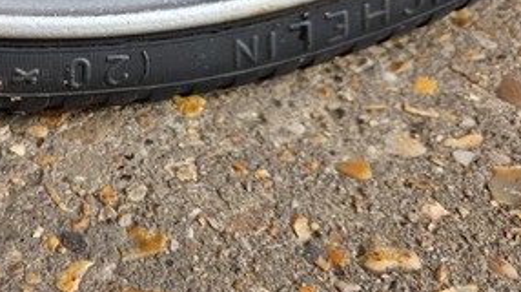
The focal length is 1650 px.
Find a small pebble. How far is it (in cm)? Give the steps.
Location: (390, 260)
Edges: (361, 258), (421, 263)
Size in the image = √((421 - 361)² + (263 - 258)²) = 60 px
True size ≈ 1.7 cm
Depth = focal length × true size / size in the image = 1650 × 1.7 / 60 = 46.8 cm
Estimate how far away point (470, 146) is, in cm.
48.9
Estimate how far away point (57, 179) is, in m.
0.486
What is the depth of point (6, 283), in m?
0.455
